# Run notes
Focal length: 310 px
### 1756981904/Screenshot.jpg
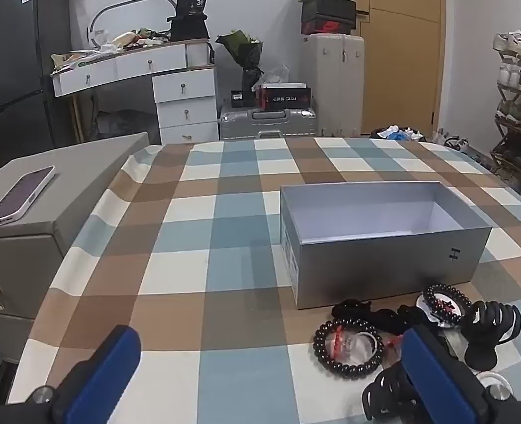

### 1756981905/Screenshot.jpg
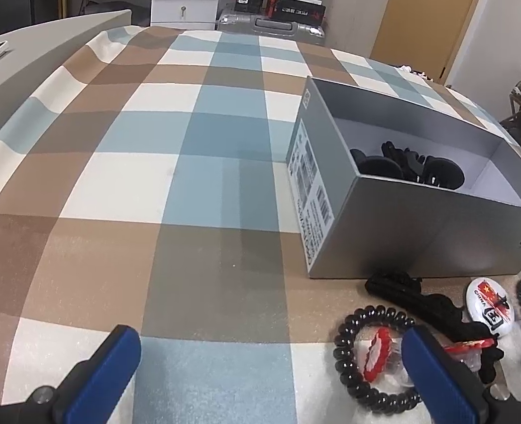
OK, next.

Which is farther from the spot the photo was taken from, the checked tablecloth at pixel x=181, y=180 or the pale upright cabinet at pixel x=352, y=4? the pale upright cabinet
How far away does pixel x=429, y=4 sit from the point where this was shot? approx. 155.8 centimetres
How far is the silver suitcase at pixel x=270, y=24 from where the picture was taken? approx. 114.6 centimetres
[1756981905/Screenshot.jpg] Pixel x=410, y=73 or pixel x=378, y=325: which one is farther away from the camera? pixel x=410, y=73
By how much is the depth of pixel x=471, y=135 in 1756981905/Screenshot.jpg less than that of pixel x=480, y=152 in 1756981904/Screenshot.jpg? 156.9 centimetres
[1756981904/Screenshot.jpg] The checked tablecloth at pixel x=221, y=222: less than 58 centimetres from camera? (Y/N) Y
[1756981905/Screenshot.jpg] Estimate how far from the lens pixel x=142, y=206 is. approx. 16.4 centimetres
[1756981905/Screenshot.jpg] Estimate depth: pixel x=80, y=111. approx. 23.4 centimetres
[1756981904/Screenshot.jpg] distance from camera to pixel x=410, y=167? approx. 50.9 centimetres
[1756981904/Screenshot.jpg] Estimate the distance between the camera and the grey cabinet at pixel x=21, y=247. approx. 30.7 centimetres
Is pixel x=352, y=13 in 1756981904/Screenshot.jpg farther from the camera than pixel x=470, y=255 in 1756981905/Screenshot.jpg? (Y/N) Y
